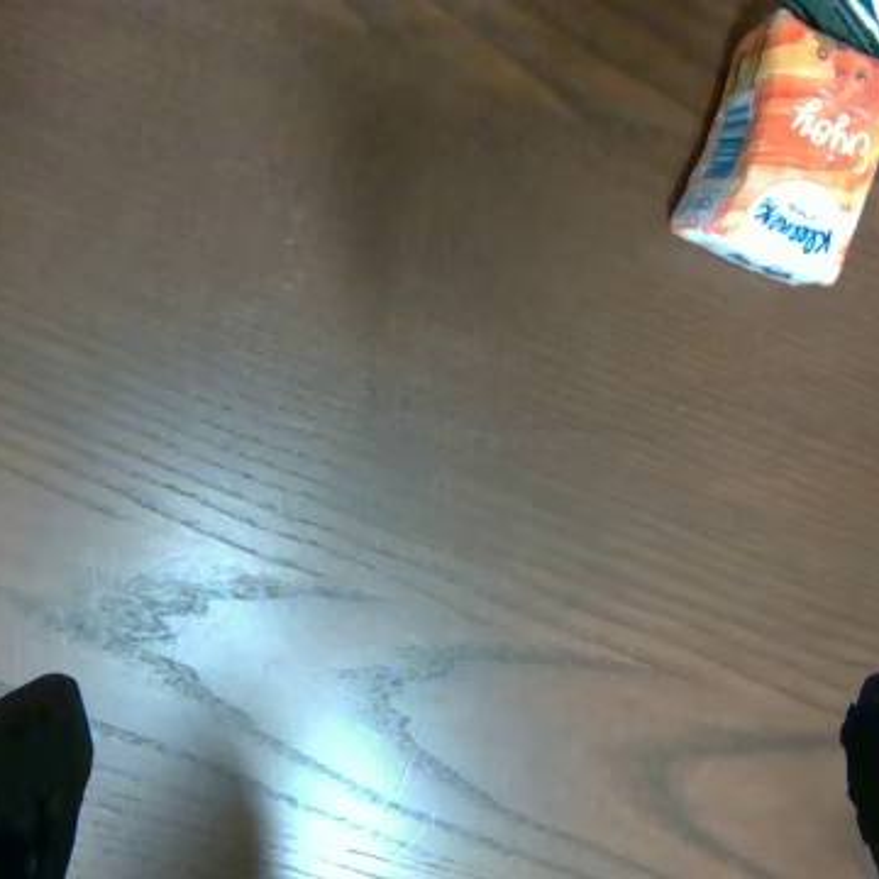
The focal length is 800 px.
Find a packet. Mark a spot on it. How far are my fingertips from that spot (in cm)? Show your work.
Where the fingertips would meet: at (450, 722), depth ≈ 9.5 cm
Packet: at (772, 206), depth ≈ 25.1 cm
Ahead = object depth - fingertip depth = 25.1 - 9.5 = 15.6 cm
Right of the fingertips ≈ 10.1 cm
Down from the fingertips ≈ -10.8 cm
Straight-line distance = √(ahead² + right² + down²) = √(15.6² + 10.1² + (-10.8)²) = 21.5 cm
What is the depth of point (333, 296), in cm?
26.7
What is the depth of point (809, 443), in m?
0.301
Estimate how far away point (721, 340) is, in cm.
29.0
